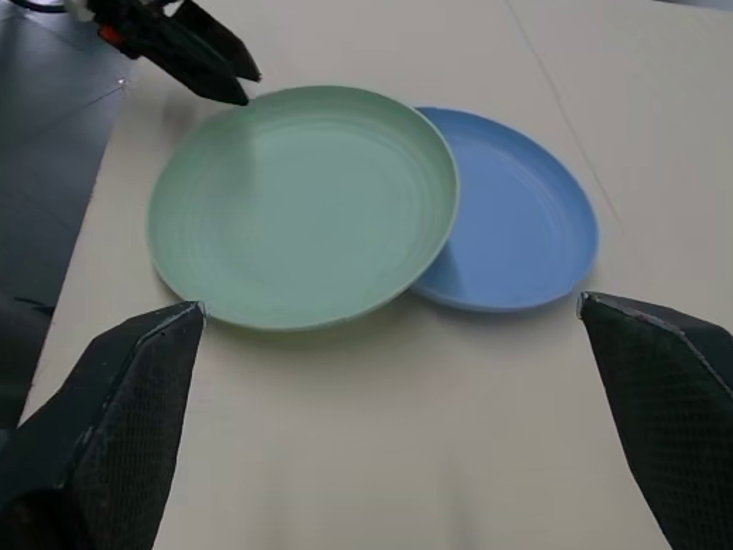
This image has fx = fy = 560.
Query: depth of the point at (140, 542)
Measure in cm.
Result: roughly 7.2 cm
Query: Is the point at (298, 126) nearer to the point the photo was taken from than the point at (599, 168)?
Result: yes
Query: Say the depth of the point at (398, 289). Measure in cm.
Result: roughly 29.7 cm
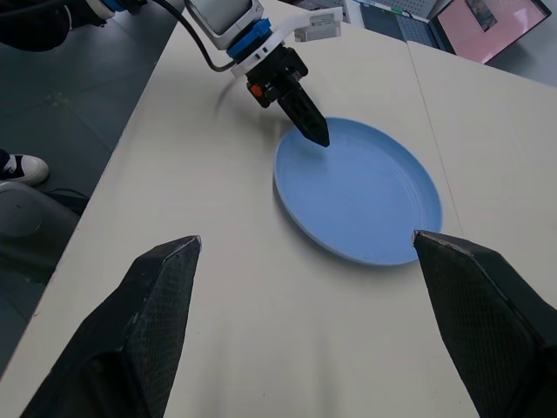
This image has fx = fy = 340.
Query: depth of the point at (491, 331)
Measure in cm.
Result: roughly 6.7 cm
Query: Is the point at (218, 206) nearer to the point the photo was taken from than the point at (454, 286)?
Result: no
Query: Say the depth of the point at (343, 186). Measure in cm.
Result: roughly 36.4 cm
